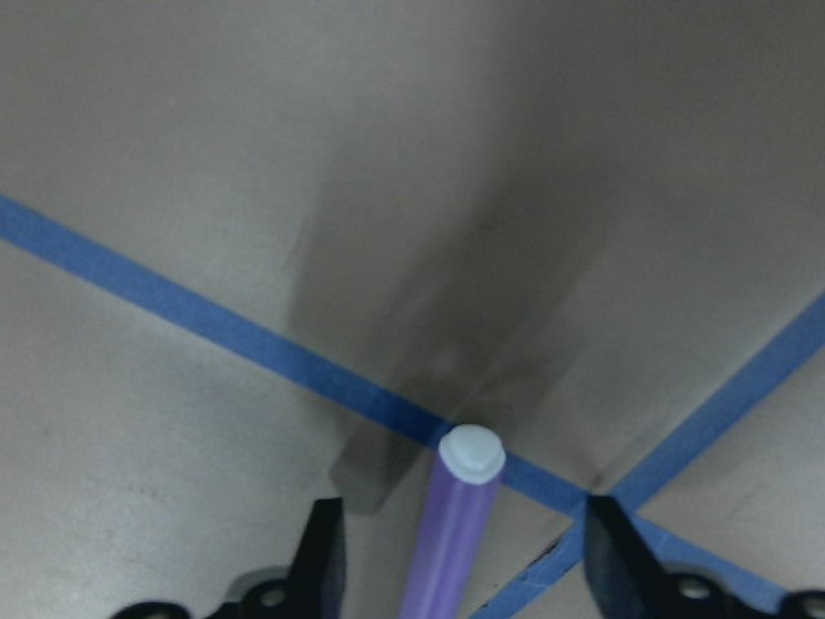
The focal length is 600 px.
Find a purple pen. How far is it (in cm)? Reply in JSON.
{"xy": [471, 457], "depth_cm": 13.4}
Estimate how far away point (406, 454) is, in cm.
14.9
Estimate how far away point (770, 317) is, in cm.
12.5
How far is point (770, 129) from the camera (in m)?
0.11
